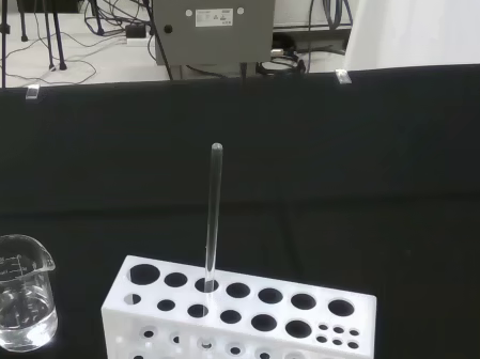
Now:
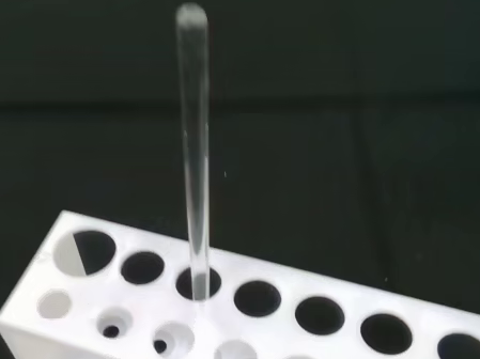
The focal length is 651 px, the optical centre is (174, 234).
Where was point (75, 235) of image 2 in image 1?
[136, 267]
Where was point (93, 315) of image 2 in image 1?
[154, 301]
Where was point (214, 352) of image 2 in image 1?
[219, 314]
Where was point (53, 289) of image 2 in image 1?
[130, 291]
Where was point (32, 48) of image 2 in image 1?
[71, 178]
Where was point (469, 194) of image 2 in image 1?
[351, 253]
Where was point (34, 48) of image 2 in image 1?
[73, 178]
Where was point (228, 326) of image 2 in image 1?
[224, 303]
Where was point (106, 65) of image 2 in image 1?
[122, 187]
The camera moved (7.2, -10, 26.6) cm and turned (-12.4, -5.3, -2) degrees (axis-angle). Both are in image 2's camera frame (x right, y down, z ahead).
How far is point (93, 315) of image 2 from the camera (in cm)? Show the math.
Same point in image 1: (154, 301)
Lens distortion: small
With the camera's turn undone = (154, 301) rotated by (12.4, 5.3, 2) degrees = (215, 160)
Disparity in y = 160 - 315 = -155 px
Pixels from centre = 160 - 234 = -74 px
Depth = (focal length * move down - pixels from centre * move ahead) / disparity = (651 * (-10) - (-74) * 26.6) / (-155) = (-6510 - (-1968.4)) / (-155) = -4541.6 / (-155) = 29.3 cm
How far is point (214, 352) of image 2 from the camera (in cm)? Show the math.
Same point in image 1: (219, 314)
Lens distortion: small
With the camera's turn undone = (219, 314) rotated by (12.4, 5.3, 2) degrees = (280, 175)
Disparity in y = 175 - 352 = -177 px
Pixels from centre = 175 - 234 = -59 px
Depth = (focal length * move down - pixels from centre * move ahead) / disparity = (651 * (-10) - (-59) * 26.6) / (-177) = (-6510 - (-1569.4)) / (-177) = -4940.6 / (-177) = 27.9 cm
